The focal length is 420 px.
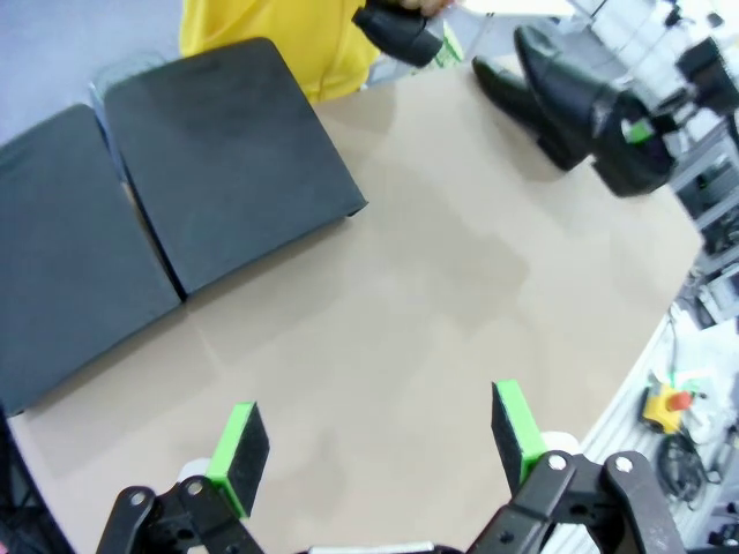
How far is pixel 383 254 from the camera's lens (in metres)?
0.504

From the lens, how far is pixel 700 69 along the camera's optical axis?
0.319m

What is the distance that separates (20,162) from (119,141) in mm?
114

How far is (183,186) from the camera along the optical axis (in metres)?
0.375

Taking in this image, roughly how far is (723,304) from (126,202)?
3.111m

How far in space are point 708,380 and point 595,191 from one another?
0.470 m

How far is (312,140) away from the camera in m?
0.439

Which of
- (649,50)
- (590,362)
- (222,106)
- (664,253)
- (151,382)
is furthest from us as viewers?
(649,50)

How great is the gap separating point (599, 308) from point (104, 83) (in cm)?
146.9

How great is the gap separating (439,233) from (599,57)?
348.5 centimetres

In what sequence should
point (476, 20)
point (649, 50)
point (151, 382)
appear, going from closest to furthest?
point (151, 382) → point (476, 20) → point (649, 50)

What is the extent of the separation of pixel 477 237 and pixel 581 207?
24.1 centimetres

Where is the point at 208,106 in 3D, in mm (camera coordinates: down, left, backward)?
(-188, 174, -397)

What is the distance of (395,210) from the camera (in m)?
0.534

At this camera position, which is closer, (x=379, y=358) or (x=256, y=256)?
(x=256, y=256)

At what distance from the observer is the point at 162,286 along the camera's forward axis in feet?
1.152

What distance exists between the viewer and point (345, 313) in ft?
1.515

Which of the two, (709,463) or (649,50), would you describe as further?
(649,50)

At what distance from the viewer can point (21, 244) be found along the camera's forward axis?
296mm

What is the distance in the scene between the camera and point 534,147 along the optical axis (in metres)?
0.672

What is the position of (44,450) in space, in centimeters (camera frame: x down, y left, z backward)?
(17.1, 33.4, -30.9)

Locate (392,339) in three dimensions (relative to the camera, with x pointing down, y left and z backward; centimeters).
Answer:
(6.3, -2.3, -46.4)

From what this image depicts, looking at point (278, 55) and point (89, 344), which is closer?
point (89, 344)
